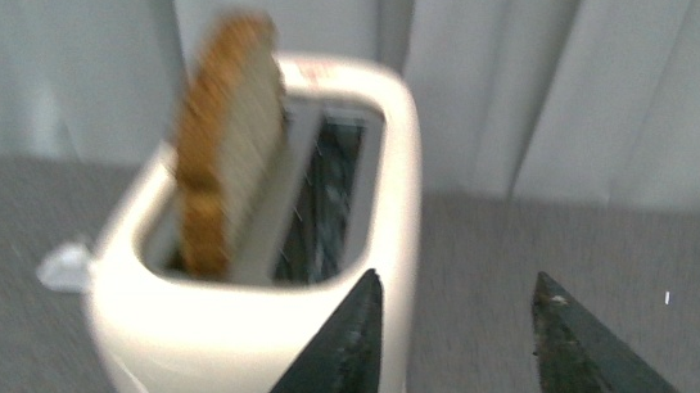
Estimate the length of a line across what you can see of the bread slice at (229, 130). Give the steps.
Real size ~ 10.0 cm
Endpoints: (204, 277), (250, 12)
Apparent size = sqrt((250 - 204)**2 + (277 - 12)**2) = 269 px
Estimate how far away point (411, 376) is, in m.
0.346
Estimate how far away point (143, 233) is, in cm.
19.5
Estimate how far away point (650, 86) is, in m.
0.413
